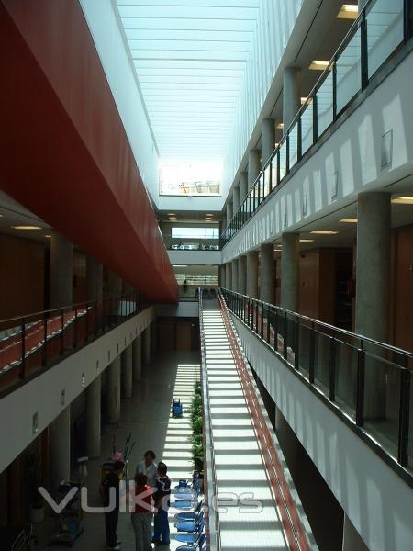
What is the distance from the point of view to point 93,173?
19.6ft

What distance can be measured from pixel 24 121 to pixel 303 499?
8.92m

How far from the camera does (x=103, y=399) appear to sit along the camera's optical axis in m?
20.1

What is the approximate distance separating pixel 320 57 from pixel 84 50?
7170 millimetres

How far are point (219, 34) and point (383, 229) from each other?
541 inches

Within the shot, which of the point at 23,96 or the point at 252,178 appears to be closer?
the point at 23,96

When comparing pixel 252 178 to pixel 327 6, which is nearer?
pixel 327 6

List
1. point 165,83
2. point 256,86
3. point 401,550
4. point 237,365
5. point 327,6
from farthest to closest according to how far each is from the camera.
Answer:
point 165,83
point 256,86
point 237,365
point 327,6
point 401,550

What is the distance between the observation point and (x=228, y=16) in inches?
631

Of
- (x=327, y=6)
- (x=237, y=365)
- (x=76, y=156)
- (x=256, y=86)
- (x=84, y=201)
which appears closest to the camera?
(x=76, y=156)

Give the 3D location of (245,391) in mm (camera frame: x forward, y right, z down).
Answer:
(10961, 769, 2290)

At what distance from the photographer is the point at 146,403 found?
2011cm

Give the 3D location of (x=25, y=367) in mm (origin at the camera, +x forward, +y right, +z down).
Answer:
(6754, -2203, 1121)

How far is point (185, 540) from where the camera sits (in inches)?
348

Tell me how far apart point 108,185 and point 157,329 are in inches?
1172

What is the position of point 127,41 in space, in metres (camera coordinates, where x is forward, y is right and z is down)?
(18.11, -2.59, -7.61)

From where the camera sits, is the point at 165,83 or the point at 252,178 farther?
the point at 165,83

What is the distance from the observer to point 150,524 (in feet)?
27.6

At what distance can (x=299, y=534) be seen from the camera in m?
5.59

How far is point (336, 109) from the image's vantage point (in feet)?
20.9

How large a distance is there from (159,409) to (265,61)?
1173 cm

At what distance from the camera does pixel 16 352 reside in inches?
257

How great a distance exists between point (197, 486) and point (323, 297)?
21.4 feet
